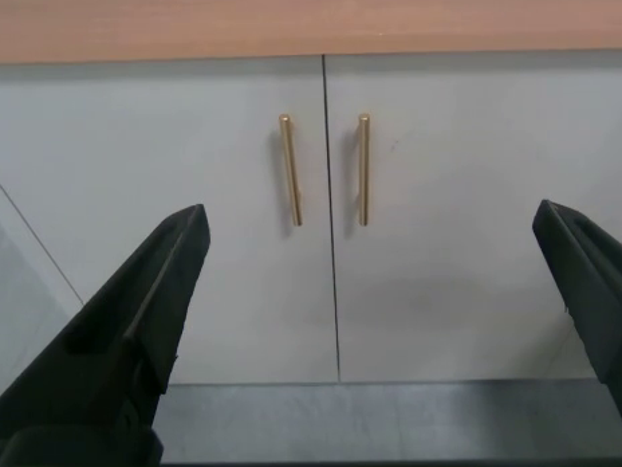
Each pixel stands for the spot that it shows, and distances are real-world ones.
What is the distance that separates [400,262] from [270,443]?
21.89 inches

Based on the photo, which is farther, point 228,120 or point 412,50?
point 228,120

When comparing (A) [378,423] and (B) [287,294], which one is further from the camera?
(A) [378,423]

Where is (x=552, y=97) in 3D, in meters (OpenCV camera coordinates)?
(0.254, -0.143, 0.444)

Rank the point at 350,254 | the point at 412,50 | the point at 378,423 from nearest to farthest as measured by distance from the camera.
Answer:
the point at 412,50
the point at 350,254
the point at 378,423

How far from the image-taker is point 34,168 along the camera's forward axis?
21.39 inches

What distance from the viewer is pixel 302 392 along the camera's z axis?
1.018 m

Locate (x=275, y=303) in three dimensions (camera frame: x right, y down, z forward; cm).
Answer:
(-5.6, 11.5, 72.3)

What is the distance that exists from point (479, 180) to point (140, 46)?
0.397 metres

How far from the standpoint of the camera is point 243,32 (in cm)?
43.3

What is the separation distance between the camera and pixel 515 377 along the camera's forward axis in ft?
2.874

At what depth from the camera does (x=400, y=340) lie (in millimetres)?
792

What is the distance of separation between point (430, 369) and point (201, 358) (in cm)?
44.9

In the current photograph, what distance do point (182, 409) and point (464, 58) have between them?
931 millimetres

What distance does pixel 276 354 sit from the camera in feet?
2.751

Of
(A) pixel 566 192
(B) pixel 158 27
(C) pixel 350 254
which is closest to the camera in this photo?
(B) pixel 158 27

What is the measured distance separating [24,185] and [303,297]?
40.3 cm

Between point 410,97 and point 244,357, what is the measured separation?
1.939 feet

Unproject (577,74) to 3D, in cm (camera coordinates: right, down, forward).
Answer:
(26.7, -16.0, 42.3)

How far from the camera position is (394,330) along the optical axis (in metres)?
0.772

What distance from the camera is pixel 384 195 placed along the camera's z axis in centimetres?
55.4

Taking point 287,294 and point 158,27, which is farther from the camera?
point 287,294

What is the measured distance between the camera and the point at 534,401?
0.967 m
